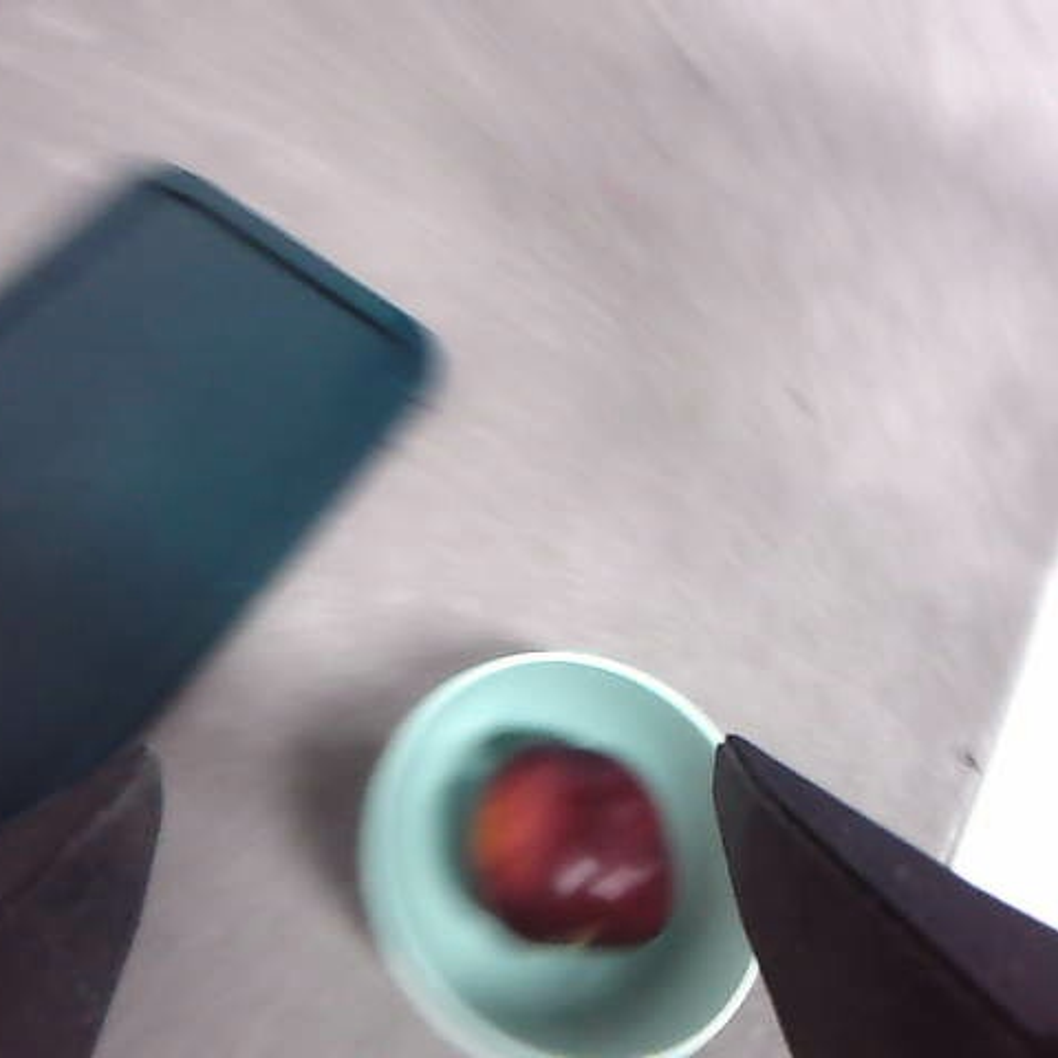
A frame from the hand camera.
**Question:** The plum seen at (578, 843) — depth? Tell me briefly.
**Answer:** Measured from the camera, the plum seen at (578, 843) is 29.8 cm away.

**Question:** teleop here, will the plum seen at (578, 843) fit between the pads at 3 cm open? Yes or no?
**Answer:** no

